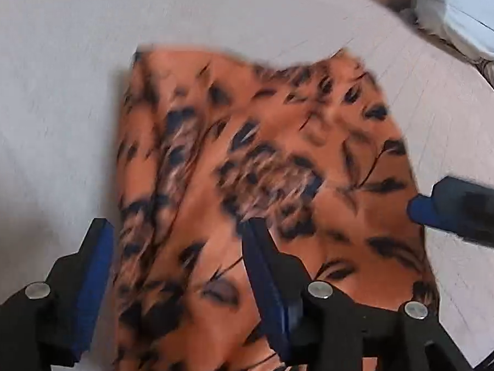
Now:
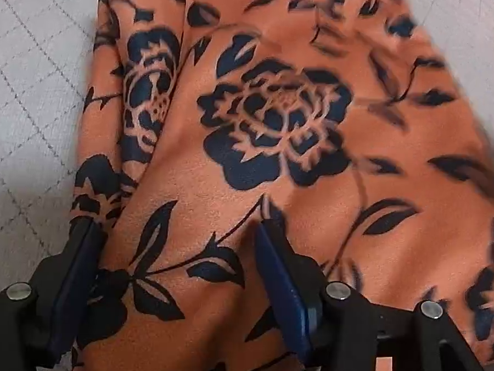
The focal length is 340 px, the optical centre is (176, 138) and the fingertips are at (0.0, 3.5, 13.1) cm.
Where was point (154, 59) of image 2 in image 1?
[186, 134]
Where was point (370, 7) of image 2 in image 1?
[352, 95]
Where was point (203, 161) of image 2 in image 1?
[214, 217]
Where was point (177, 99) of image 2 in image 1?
[199, 168]
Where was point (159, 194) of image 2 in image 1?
[182, 239]
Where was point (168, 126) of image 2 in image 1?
[190, 188]
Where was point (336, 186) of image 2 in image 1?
[305, 245]
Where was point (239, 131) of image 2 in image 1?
[240, 198]
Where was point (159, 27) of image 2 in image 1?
[190, 106]
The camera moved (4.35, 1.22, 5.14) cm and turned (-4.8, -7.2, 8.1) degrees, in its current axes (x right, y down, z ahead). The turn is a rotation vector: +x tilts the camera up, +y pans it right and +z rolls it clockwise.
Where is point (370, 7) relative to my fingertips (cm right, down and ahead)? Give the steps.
Match in image 1: (352, 95)
Lens distortion: too large to triangulate
Estimated depth ≈ 23.5 cm
Right of the camera ≈ 16.3 cm
Down from the camera ≈ -10.9 cm
Offset = (right, down, depth) − fingertips = (16.3, -10.9, 23.5) − (0.0, 3.5, 13.1) = (16.3, -14.4, 10.4) cm
Would closing now pinch that exact spot? no
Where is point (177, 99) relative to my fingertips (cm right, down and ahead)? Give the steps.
Match in image 1: (199, 168)
Lens distortion: small
Without the rotation = (199, 168) rotated by (4.8, 7.2, -8.1) degrees = (244, 133)
Parallax in x = 244 − 177 = 67 px
Pixels from centre = 244 − 176 = 68 px
Depth = (focal length × move right − pixels from centre × move ahead) / parallax = (340 × 4.35 − 68 × 5.14) / 67 = (1479 − 349.52) / 67 = 1129.48 / 67 = 16.9 cm
Right of the camera = (x − centre x) × depth / focal length = (177 − 176) × 16.9 / 340 = 0.0 cm
Down from the camera = (y − centre y) × depth / focal length = (99 − 138) × 16.9 / 340 = -1.9 cm
Offset = (right, down, depth) − fingertips = (0.0, -1.9, 16.9) − (0.0, 3.5, 13.1) = (0.0, -5.4, 3.8) cm
Would closing now pinch that exact spot? no
